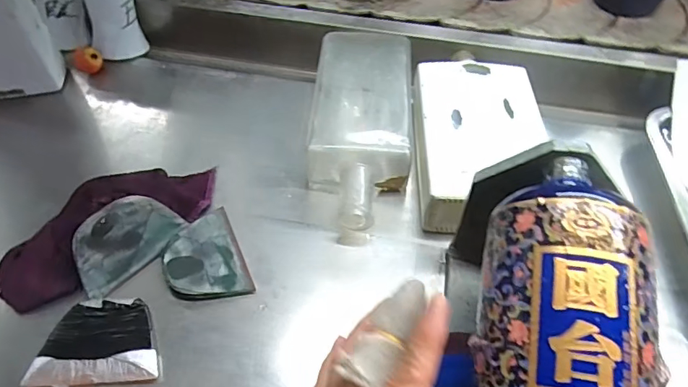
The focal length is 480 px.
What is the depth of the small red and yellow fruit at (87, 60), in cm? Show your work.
Endpoints: (71, 60), (103, 60)
Real size ≈ 3.5 cm
Apparent size = 103 - 71 = 32 px
Distance from the camera = focal length * real size / apparent size = 480 * 3.5 / 32 = 52.5 cm
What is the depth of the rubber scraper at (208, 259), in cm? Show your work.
Endpoints: (210, 210), (244, 295)
Real size ≈ 7.2 cm
Apparent size = sqrt((244 - 210)^2 + (295 - 210)^2) = 92 px
Distance from the camera = focal length * real size / apparent size = 480 * 7.2 / 92 = 37.6 cm
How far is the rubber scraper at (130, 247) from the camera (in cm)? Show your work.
Endpoints: (86, 295), (183, 218)
Real size ≈ 9.6 cm
Apparent size = sqrt((183 - 86)^2 + (295 - 218)^2) = 124 px
Distance from the camera = focal length * real size / apparent size = 480 * 9.6 / 124 = 37.2 cm
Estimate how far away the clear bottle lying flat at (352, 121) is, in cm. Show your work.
Endpoints: (372, 32), (372, 193)
Real size ≈ 15.0 cm
Apparent size = 193 - 32 = 161 px
Distance from the camera = focal length * real size / apparent size = 480 * 15.0 / 161 = 44.7 cm
